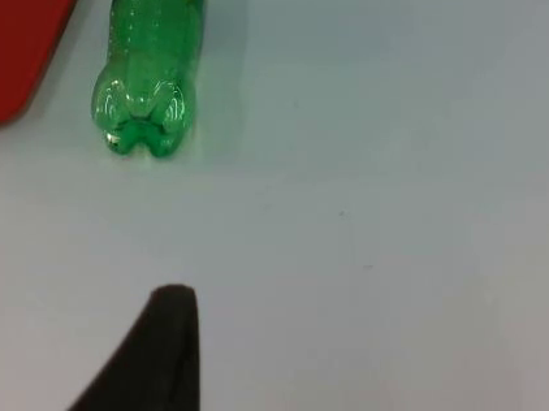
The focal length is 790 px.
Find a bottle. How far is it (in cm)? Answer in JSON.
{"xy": [143, 95], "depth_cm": 46.1}
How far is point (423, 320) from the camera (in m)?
0.42
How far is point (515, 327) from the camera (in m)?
0.41
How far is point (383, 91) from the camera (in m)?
0.52
